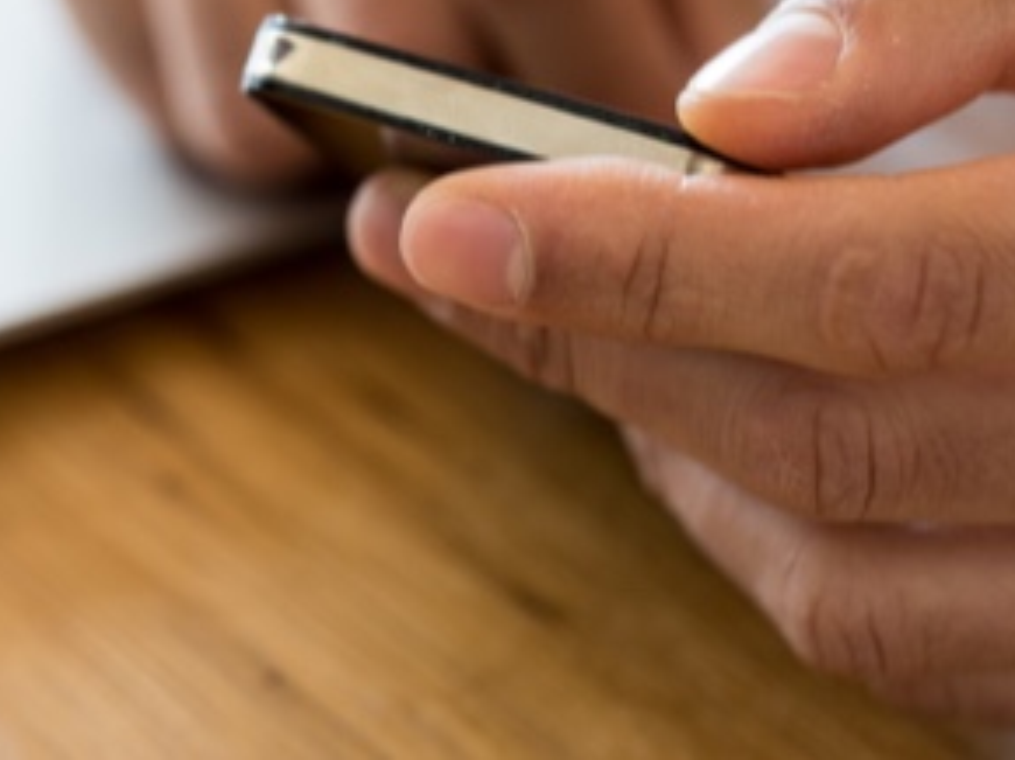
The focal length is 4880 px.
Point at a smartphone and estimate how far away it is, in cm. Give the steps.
Location: (439, 110)
Edges: (243, 71), (747, 169)
Size in pixels = √((747 - 243)² + (169 - 71)²) = 513 px
Actual size ≈ 5.5 cm
Depth = focal length × actual size / size in pixels = 4880 × 5.5 / 513 = 52.3 cm
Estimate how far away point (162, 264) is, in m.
0.641
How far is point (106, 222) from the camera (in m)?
0.646
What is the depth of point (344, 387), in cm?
63.3
